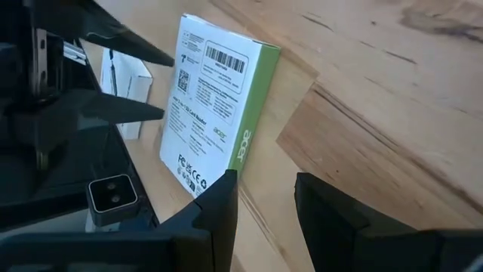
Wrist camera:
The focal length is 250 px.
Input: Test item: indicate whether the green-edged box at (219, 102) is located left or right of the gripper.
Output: left
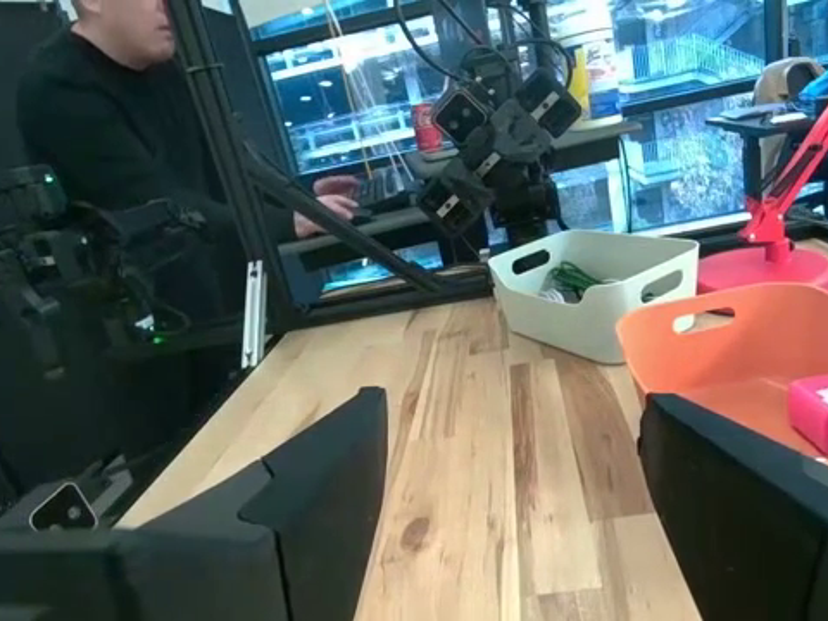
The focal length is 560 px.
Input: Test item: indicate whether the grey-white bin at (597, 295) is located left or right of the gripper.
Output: right
